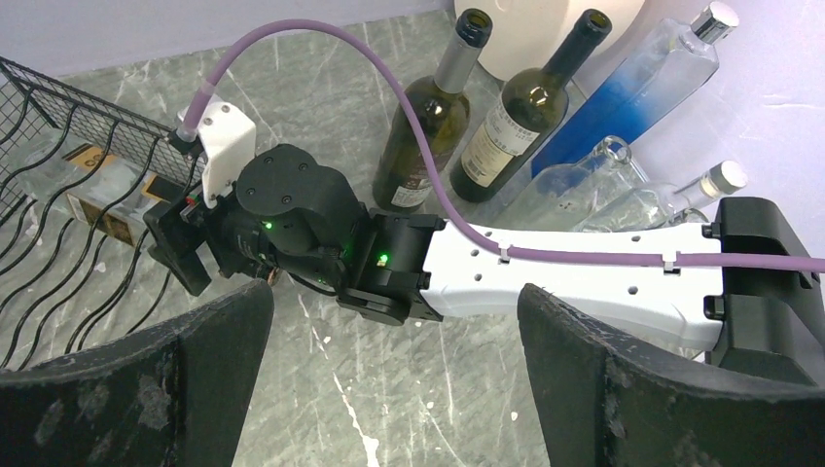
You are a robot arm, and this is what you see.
Prompt: To approach the black cap at x=474, y=23 from its side facing toward the gripper, should you come in from the left or right, in the camera's view?
[1] left
[2] right
Response: [1] left

Prompt: To close the horizontal gap between the bottle at x=525, y=116 and the gripper by moving only the gripper, should it be shifted left or right?
[1] right
[2] left
Response: [1] right

